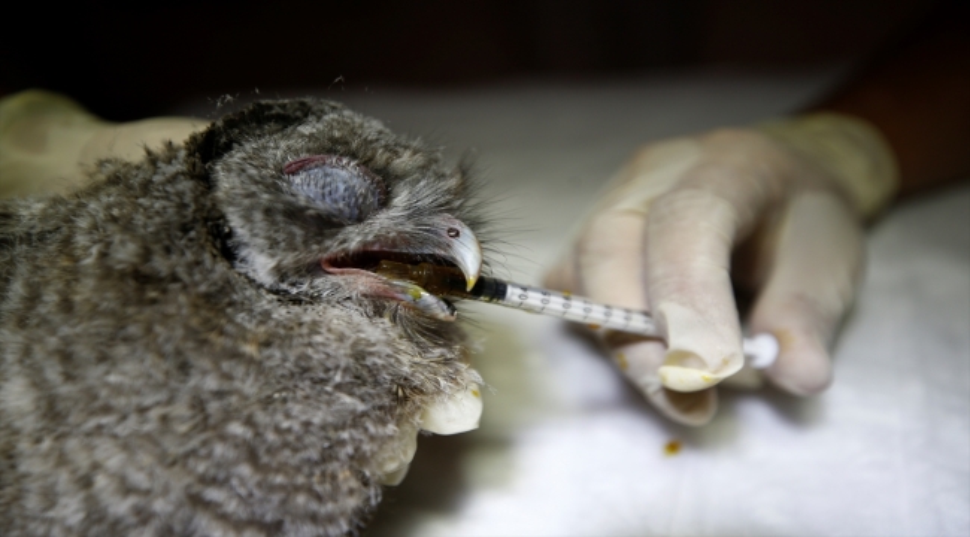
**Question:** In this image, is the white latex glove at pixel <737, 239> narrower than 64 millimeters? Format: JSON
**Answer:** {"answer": false}

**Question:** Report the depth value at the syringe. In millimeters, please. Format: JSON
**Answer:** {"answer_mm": 202}

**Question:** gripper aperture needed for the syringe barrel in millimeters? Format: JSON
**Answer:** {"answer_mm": 6}

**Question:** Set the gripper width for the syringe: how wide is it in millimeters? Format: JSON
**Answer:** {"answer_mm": 6}

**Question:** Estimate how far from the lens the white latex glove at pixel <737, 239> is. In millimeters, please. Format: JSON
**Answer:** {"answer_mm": 229}

